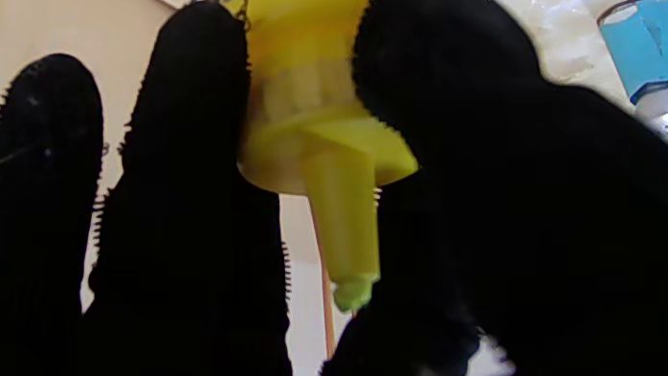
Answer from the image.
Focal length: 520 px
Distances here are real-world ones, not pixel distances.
**Question:** How far from pixel (474,32) is pixel (331,51)?
**Answer:** 3 centimeters

**Question:** How far from pixel (289,46) is pixel (0,233)?
**Answer:** 6 centimeters

**Question:** How far from pixel (79,11) is pixel (652,39)?
**Answer:** 37 centimeters

**Question:** Along the viewing direction, how far away is pixel (331,51)?
**Answer:** 10 centimeters

